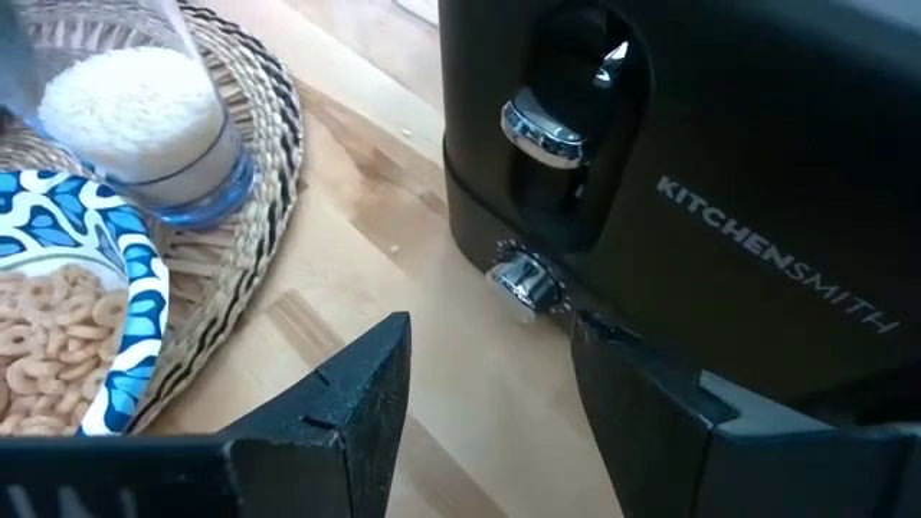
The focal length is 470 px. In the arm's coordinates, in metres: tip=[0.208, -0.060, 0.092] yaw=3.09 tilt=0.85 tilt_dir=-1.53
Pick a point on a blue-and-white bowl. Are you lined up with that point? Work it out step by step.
Blue-and-white bowl: at (72, 223)
Spot straight below the gripper: (505, 413)
Error right in the image ≈ -0.199 m
Error up in the image ≈ 0.080 m
Image right, in the arm's axes = (cos(yaw), sin(yaw)) = (cos(3.09), sin(3.09)) = (-0.999, 0.052)
Image up, in the arm's axes = (-sin(yaw), cos(yaw)) = (-0.052, -0.999)
Move = error right × image right + error up × image up = -0.199 × (-0.999, 0.052) + 0.080 × (-0.052, -0.999) = (0.195, -0.090) m
Goal = tip + move = (0.208, -0.060) + (0.195, -0.090) = (0.403, -0.150) m
Distance to move = √(0.195² + (-0.090)²) = 0.215 m
Lined up (within 0.02 m)? 0.215 ≥ 0.02, so no
